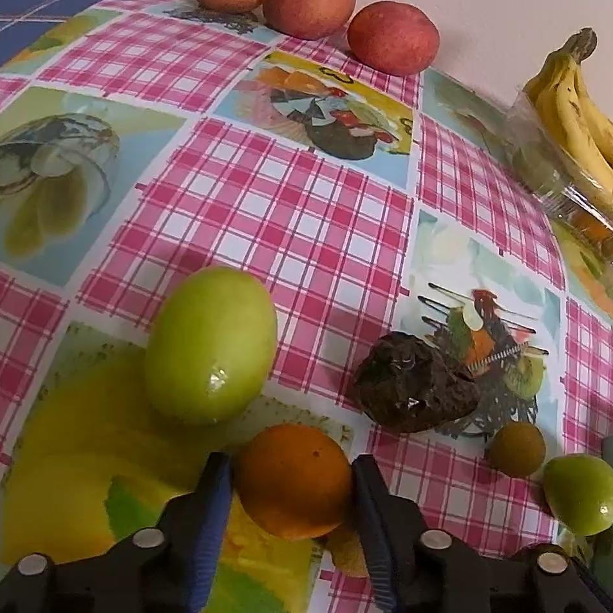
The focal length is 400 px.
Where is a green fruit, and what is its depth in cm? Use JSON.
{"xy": [214, 332], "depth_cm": 10.8}
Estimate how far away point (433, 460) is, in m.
0.153
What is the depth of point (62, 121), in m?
0.158
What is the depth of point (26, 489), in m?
0.106
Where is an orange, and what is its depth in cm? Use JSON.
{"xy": [292, 474], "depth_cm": 10.3}
